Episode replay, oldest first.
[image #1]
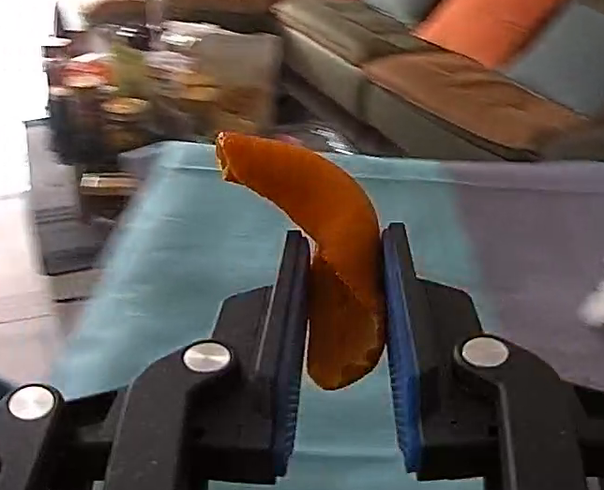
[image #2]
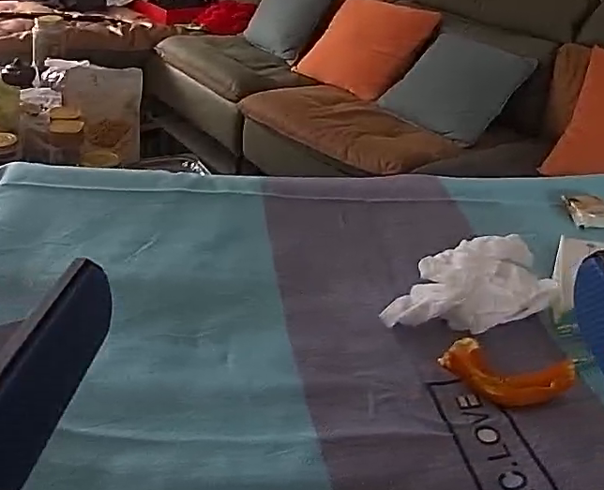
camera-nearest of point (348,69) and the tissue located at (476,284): The tissue located at (476,284)
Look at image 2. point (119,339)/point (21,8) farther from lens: Point (21,8)
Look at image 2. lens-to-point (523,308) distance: 35.1 centimeters
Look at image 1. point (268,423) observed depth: 7.2 centimeters
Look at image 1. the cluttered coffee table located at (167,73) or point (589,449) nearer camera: Point (589,449)
